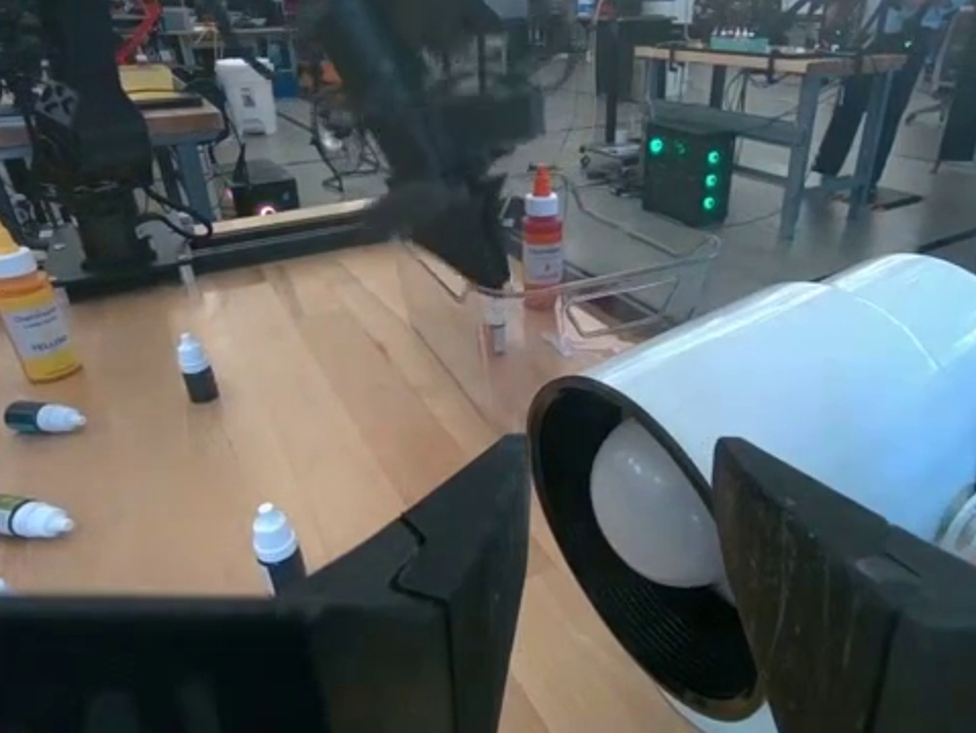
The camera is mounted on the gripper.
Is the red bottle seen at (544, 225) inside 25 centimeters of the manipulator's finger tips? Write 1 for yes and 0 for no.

0

